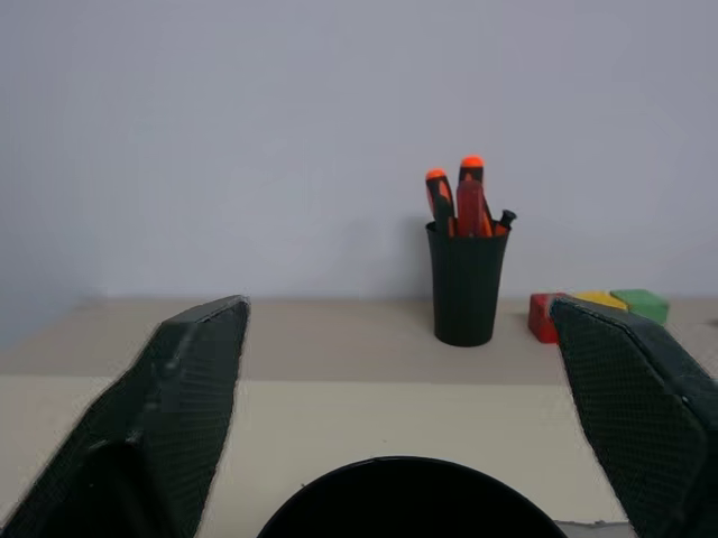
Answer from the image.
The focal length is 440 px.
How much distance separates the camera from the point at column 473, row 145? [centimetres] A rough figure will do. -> 51 centimetres
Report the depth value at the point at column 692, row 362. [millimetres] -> 67 millimetres
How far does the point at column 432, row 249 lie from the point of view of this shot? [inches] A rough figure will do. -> 17 inches
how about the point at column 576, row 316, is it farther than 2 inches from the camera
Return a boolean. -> true
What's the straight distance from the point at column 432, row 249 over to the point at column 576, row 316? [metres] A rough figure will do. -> 0.35 metres
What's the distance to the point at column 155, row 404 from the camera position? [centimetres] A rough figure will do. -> 6 centimetres
